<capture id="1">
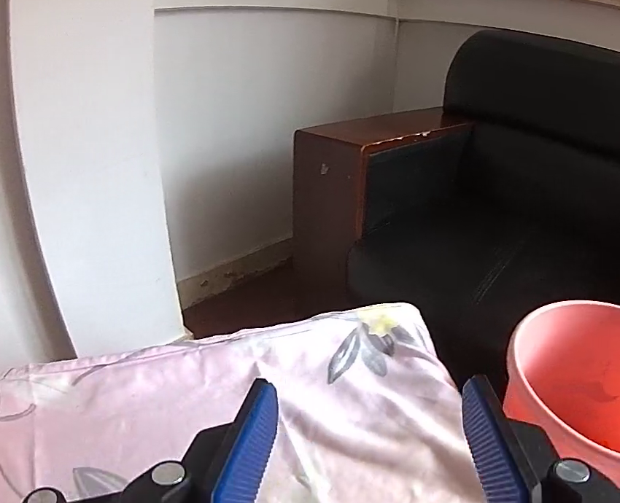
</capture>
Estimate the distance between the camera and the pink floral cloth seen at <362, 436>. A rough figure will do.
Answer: 31 cm
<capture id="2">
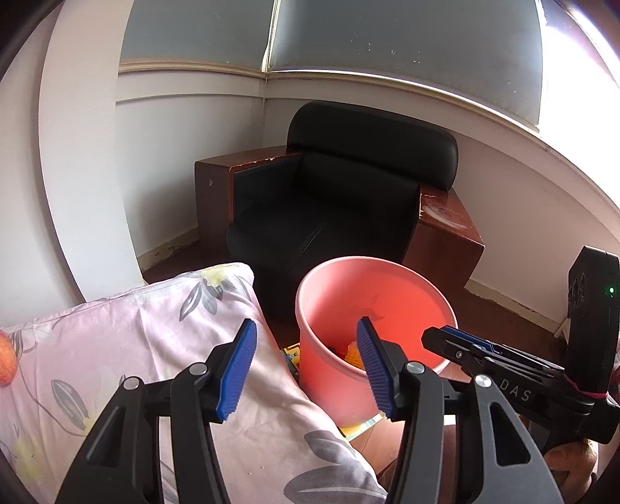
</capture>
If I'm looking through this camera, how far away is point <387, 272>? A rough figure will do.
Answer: 38 cm
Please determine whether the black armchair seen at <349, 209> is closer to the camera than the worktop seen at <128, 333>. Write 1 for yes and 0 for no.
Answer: 0
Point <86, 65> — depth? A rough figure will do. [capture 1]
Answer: 67 cm
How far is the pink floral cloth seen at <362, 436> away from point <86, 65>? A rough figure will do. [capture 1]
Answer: 72 cm
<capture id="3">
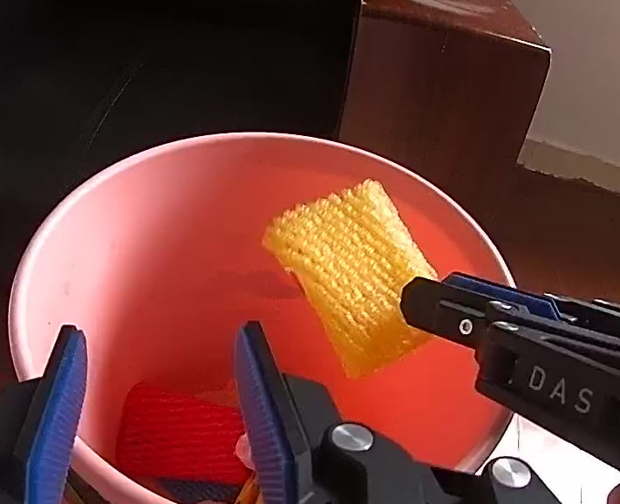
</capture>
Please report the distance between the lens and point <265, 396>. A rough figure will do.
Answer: 10 cm
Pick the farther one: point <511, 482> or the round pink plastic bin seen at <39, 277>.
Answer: The round pink plastic bin seen at <39, 277>
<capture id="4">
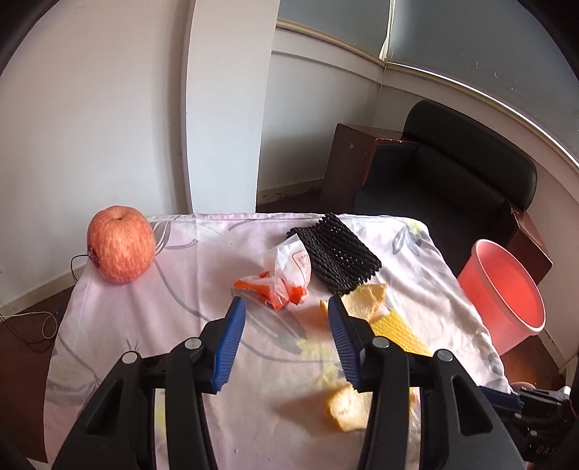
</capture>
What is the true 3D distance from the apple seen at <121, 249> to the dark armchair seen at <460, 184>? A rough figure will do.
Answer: 118 cm
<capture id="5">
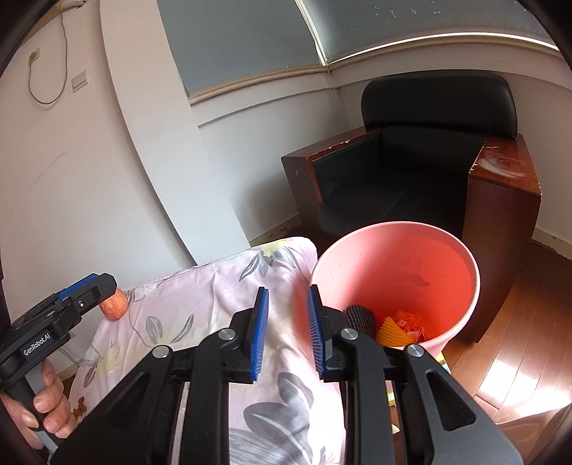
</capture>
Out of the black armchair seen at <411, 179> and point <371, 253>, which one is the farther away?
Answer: The black armchair seen at <411, 179>
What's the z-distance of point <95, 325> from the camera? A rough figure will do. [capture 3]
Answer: 27 cm
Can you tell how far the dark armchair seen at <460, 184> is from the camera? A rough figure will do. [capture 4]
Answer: 79 cm
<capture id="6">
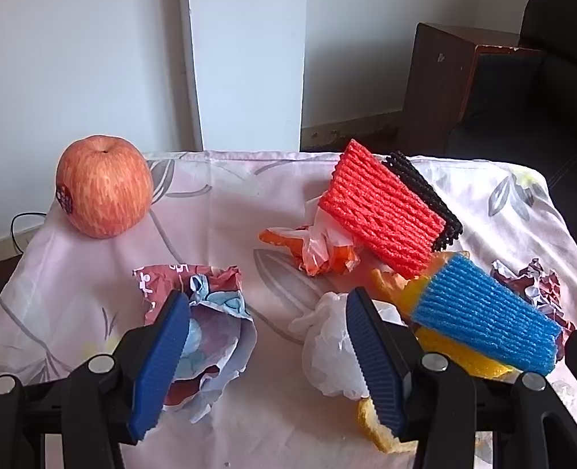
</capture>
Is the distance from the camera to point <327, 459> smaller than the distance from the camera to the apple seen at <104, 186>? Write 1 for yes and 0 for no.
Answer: 1
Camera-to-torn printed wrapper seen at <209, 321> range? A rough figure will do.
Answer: 20 cm
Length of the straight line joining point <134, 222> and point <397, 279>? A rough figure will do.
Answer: 20 cm
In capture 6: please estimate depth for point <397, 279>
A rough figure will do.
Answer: 22 cm
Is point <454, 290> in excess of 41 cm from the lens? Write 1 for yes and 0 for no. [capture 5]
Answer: 0
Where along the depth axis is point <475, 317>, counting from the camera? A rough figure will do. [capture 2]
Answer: 103 cm
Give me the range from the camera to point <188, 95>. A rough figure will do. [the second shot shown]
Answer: 81 cm
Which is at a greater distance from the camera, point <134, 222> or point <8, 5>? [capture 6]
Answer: Point <8, 5>
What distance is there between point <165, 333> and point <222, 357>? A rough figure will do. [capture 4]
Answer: 13 cm
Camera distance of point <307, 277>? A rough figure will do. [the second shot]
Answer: 32 cm
